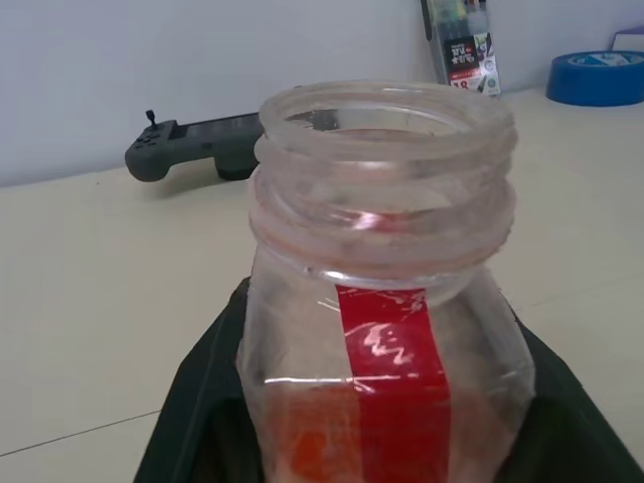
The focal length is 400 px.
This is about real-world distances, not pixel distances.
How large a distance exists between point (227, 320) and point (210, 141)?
363mm

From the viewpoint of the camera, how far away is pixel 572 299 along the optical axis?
23.1 centimetres

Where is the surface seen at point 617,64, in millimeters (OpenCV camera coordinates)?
(364, -221, 489)

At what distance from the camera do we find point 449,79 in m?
0.49

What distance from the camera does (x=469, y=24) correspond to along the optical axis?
49.2cm

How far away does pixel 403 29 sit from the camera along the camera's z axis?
52.5 cm

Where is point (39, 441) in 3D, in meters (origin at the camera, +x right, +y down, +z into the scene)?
(-0.141, 0.099, 0.197)

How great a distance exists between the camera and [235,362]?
0.07 metres

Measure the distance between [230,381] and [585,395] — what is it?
5.9 cm

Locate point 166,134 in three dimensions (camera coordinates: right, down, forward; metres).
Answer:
(-0.162, -0.113, 0.412)

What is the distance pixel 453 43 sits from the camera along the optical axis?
488 millimetres

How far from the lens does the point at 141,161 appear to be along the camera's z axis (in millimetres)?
387

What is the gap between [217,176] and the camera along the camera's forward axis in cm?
45.0

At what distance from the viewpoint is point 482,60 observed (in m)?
0.49

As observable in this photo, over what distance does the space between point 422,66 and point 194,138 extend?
0.34 m

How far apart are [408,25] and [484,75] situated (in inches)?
4.83
